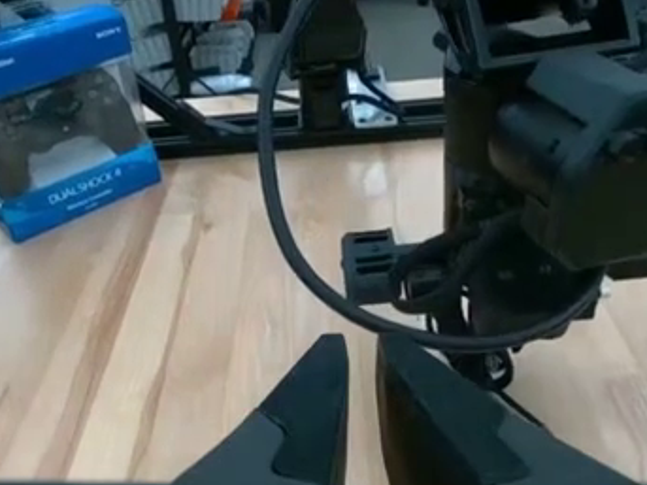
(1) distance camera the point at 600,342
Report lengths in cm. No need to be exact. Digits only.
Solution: 43
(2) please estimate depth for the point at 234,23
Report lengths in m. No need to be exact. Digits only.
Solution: 2.93
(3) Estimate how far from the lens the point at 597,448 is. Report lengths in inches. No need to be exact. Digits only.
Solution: 14
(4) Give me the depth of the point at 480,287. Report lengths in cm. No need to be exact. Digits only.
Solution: 30
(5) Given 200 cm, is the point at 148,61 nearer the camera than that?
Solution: no
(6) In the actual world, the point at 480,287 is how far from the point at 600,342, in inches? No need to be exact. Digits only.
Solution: 7
